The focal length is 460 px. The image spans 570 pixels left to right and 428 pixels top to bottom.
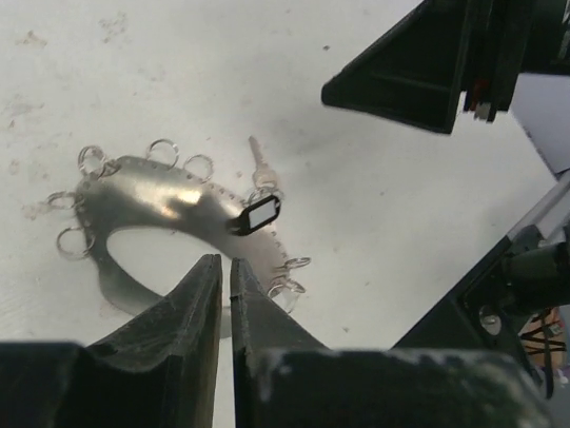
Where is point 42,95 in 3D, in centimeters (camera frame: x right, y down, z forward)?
(-17.4, -8.5, 31.0)

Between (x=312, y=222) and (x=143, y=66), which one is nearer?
(x=143, y=66)

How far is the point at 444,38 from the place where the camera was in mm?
233

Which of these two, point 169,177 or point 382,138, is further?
point 382,138

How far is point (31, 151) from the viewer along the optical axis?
0.960 feet

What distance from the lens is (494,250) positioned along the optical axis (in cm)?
54.1

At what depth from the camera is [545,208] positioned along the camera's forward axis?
0.63 metres

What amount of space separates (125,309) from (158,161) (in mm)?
115

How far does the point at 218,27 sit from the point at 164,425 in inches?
16.75

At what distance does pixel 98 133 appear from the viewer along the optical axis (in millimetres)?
324

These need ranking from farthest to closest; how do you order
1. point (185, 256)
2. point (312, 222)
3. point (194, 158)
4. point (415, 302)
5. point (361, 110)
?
point (415, 302) → point (312, 222) → point (194, 158) → point (185, 256) → point (361, 110)

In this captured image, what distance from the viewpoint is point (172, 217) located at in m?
0.33

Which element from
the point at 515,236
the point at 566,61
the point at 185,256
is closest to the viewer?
the point at 566,61

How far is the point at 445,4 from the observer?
22.1 centimetres

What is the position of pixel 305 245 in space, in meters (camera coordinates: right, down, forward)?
(0.016, 0.026, 0.394)

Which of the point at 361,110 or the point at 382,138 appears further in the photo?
the point at 382,138

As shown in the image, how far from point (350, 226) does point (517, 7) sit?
0.25 m

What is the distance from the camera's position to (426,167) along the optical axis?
0.53 m

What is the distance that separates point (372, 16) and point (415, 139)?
6.81 inches

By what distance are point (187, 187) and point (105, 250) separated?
82 mm

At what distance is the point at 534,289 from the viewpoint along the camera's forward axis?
1.601 ft

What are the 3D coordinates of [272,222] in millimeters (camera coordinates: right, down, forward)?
(-12, 7, 383)

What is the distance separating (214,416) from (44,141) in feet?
0.72
